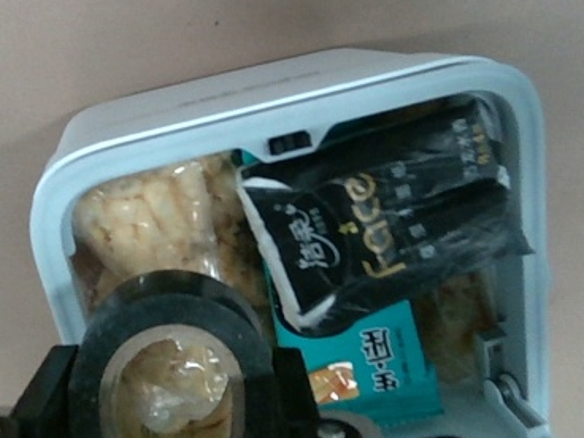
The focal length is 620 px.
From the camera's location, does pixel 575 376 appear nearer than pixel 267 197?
No

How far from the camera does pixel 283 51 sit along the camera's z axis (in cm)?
27.6

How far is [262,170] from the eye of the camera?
17.9cm

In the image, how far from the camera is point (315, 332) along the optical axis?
0.636 feet

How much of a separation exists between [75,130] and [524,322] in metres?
0.16

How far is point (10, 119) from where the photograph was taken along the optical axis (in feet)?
0.82

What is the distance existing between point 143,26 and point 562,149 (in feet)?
0.73

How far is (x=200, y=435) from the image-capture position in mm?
156

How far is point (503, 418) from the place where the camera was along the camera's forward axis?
221 millimetres

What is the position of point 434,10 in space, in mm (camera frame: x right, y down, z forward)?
(65, -98, 290)

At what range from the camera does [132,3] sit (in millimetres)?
251

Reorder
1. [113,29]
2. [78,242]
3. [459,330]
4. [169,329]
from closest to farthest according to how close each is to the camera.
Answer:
1. [169,329]
2. [78,242]
3. [459,330]
4. [113,29]

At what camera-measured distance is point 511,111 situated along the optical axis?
179 millimetres

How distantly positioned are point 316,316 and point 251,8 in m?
0.15

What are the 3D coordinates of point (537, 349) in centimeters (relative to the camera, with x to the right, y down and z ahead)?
(7.7, 4.1, 21.1)

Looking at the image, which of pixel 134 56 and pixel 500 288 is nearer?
pixel 500 288

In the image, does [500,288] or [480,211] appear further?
[500,288]

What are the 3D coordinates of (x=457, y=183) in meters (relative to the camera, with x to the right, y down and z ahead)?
(0.047, -0.011, 0.185)

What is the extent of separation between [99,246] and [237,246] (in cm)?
4.6

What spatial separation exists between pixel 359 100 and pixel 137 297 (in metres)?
0.08

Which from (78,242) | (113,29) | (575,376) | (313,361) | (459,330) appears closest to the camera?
(78,242)

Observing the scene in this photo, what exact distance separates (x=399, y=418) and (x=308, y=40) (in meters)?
0.16

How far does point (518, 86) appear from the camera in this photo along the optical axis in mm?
177
